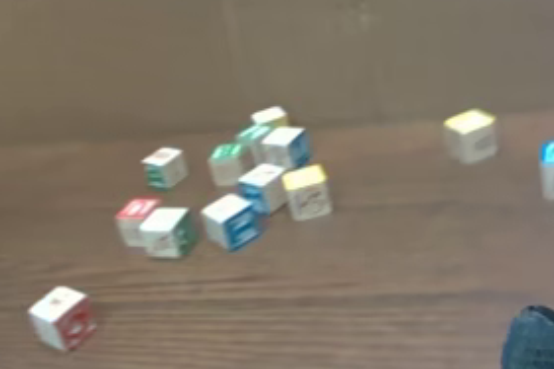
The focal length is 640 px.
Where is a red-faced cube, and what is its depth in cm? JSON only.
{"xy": [64, 324], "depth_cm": 43.6}
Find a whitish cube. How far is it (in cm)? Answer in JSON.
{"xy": [468, 127], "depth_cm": 52.3}
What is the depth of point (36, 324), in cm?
45.2
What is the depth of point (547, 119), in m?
0.555
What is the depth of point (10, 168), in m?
0.799
